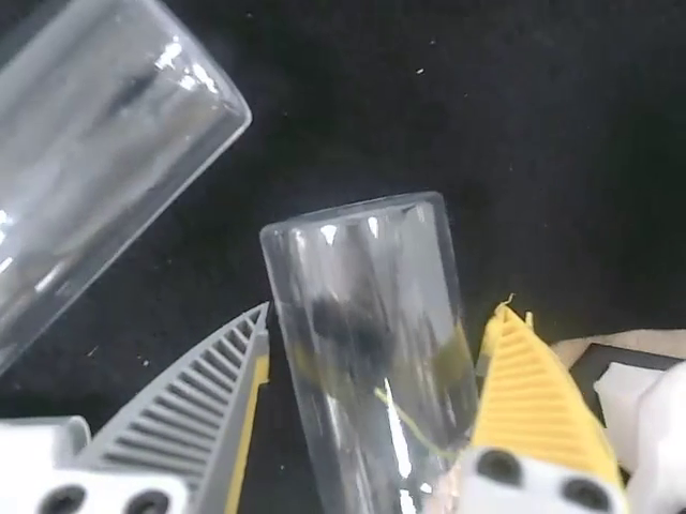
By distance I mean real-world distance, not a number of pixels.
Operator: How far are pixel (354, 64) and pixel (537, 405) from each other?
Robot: The distance from pixel (354, 64) to pixel (537, 405) is 0.112 m.
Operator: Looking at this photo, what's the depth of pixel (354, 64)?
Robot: Along the camera's viewing axis, pixel (354, 64) is 0.154 m out.
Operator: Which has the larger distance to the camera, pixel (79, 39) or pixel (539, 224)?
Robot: Between pixel (79, 39) and pixel (539, 224), the greater distance from the camera belongs to pixel (539, 224).
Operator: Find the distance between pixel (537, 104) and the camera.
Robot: The photo places pixel (537, 104) at a depth of 0.161 m.
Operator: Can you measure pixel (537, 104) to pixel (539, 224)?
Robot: The Euclidean distance from pixel (537, 104) to pixel (539, 224) measures 0.040 m.
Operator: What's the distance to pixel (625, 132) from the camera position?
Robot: The z-distance from the camera to pixel (625, 132) is 0.164 m.
